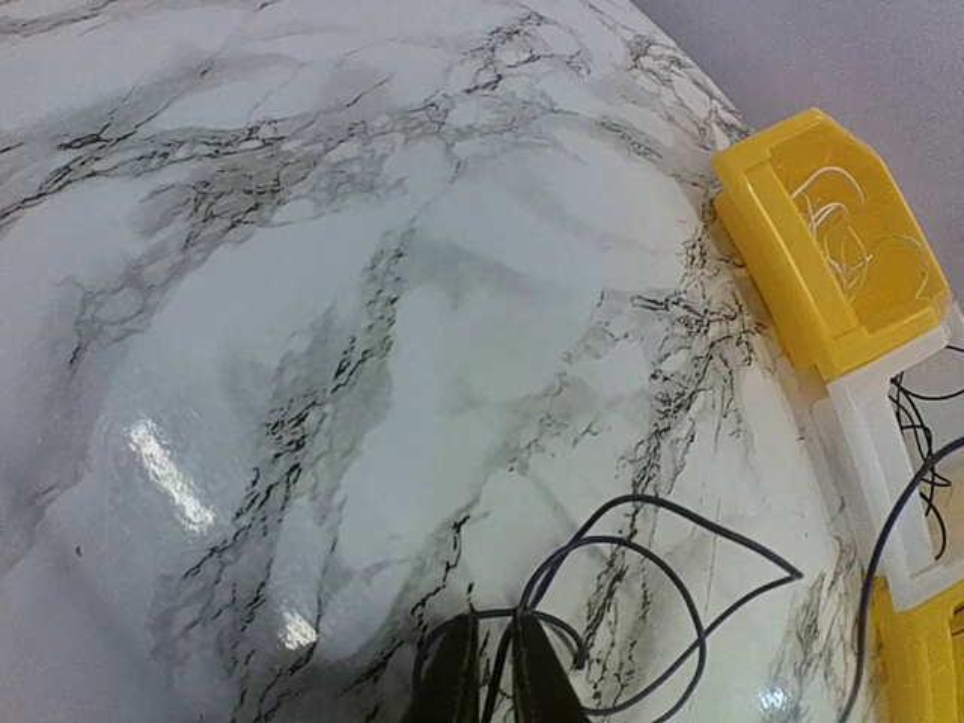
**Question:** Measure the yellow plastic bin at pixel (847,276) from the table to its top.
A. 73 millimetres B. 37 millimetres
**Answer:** A.

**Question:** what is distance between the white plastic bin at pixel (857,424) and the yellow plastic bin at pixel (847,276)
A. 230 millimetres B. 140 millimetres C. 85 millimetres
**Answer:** B.

